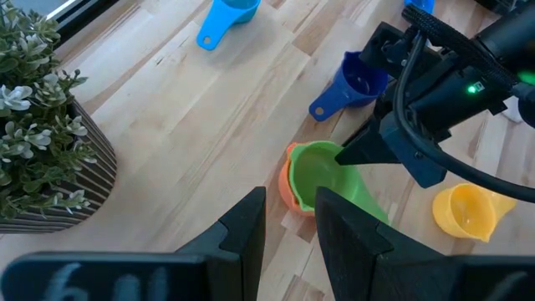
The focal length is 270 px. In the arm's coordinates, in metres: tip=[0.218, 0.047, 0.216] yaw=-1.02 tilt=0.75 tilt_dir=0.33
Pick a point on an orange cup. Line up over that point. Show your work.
Orange cup: at (285, 189)
Spot straight below the gripper: (239, 240)
Error right in the picture ≈ 0.048 m
Error up in the picture ≈ 0.055 m
Picture right, in the arm's axes = (cos(yaw), sin(yaw)) = (cos(-1.02), sin(-1.02)) = (0.523, -0.852)
Picture up, in the arm's axes = (-sin(yaw), cos(yaw)) = (0.852, 0.523)
Move = error right * picture right + error up * picture up = 0.048 * (0.523, -0.852) + 0.055 * (0.852, 0.523) = (0.072, -0.012) m
Goal = tip + move = (0.218, 0.047) + (0.072, -0.012) = (0.290, 0.035) m
Distance to move = sqrt(0.072^2 + (-0.012)^2) = 0.073 m
Lined up before moving (within 0.02 m)? 0.073 >= 0.02, so no
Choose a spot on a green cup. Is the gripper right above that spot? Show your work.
Green cup: at (316, 171)
Spot straight below the gripper: (239, 240)
Error right in the picture ≈ 0.086 m
Error up in the picture ≈ 0.077 m
Picture right, in the arm's axes = (cos(yaw), sin(yaw)) = (cos(-1.02), sin(-1.02)) = (0.523, -0.852)
Picture up, in the arm's axes = (-sin(yaw), cos(yaw)) = (0.852, 0.523)
Move = error right * picture right + error up * picture up = 0.086 * (0.523, -0.852) + 0.077 * (0.852, 0.523) = (0.111, -0.033) m
Goal = tip + move = (0.218, 0.047) + (0.111, -0.033) = (0.329, 0.014) m
Distance to move = sqrt(0.111^2 + (-0.033)^2) = 0.116 m
Lined up (within 0.02 m)? 0.116 >= 0.02, so no
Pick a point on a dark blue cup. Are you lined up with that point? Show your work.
Dark blue cup: at (343, 94)
Spot straight below the gripper: (239, 240)
Error right in the picture ≈ 0.127 m
Error up in the picture ≈ 0.185 m
Picture right, in the arm's axes = (cos(yaw), sin(yaw)) = (cos(-1.02), sin(-1.02)) = (0.523, -0.852)
Picture up, in the arm's axes = (-sin(yaw), cos(yaw)) = (0.852, 0.523)
Move = error right * picture right + error up * picture up = 0.127 * (0.523, -0.852) + 0.185 * (0.852, 0.523) = (0.224, -0.011) m
Goal = tip + move = (0.218, 0.047) + (0.224, -0.011) = (0.442, 0.036) m
Distance to move = sqrt(0.224^2 + (-0.011)^2) = 0.224 m
Lined up (within 0.02 m)? 0.224 >= 0.02, so no
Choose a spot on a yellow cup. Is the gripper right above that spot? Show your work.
Yellow cup: at (471, 208)
Spot straight below the gripper: (239, 240)
Error right in the picture ≈ 0.325 m
Error up in the picture ≈ 0.044 m
Picture right, in the arm's axes = (cos(yaw), sin(yaw)) = (cos(-1.02), sin(-1.02)) = (0.523, -0.852)
Picture up, in the arm's axes = (-sin(yaw), cos(yaw)) = (0.852, 0.523)
Move = error right * picture right + error up * picture up = 0.325 * (0.523, -0.852) + 0.044 * (0.852, 0.523) = (0.207, -0.254) m
Goal = tip + move = (0.218, 0.047) + (0.207, -0.254) = (0.425, -0.207) m
Distance to move = sqrt(0.207^2 + (-0.254)^2) = 0.328 m
Lined up (within 0.02 m)? 0.328 >= 0.02, so no
